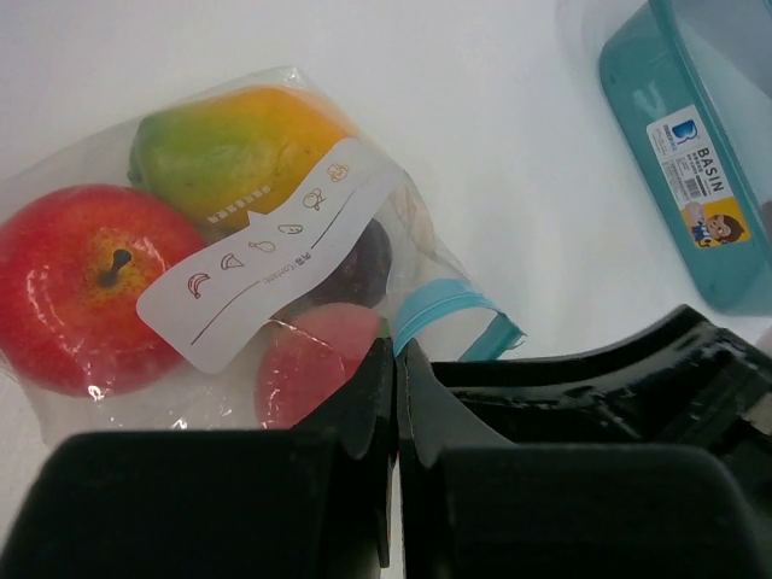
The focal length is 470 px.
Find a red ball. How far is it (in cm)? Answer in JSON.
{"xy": [85, 290], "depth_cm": 15.4}
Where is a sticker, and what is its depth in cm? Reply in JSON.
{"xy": [700, 181], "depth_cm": 40.0}
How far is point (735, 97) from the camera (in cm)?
55.9
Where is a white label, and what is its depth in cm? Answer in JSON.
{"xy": [211, 308], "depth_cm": 15.0}
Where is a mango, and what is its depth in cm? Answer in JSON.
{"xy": [229, 145], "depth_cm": 18.2}
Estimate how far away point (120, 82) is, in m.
0.234
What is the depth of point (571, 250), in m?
0.377
